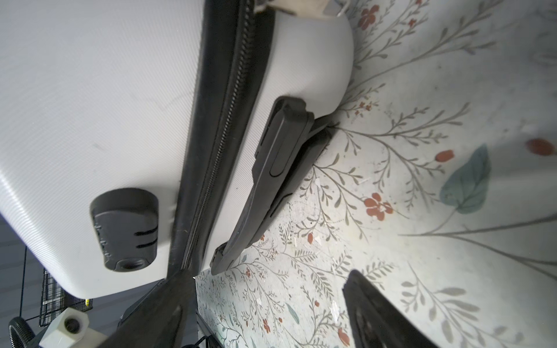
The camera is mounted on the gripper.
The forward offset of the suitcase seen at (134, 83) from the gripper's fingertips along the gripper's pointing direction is 1.8 centimeters.
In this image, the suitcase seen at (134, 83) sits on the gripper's left.
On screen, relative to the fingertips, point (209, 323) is lower.
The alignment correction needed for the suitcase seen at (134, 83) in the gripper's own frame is 4.9 centimeters left and 8.2 centimeters up.
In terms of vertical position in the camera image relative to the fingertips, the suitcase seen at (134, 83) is further up.
